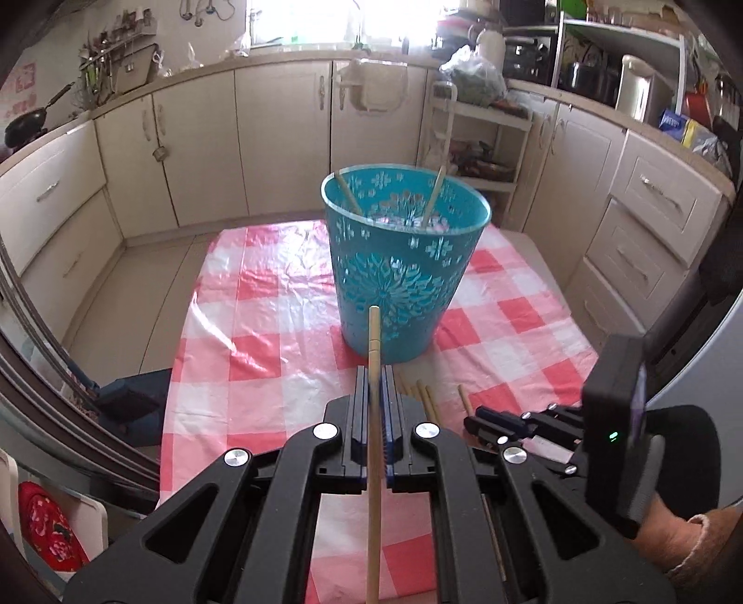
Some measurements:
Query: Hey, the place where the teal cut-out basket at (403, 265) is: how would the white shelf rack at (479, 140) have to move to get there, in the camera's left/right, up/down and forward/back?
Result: left by 50.9 cm, down by 75.9 cm, back by 94.7 cm
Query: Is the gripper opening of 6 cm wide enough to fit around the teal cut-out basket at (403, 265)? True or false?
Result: false
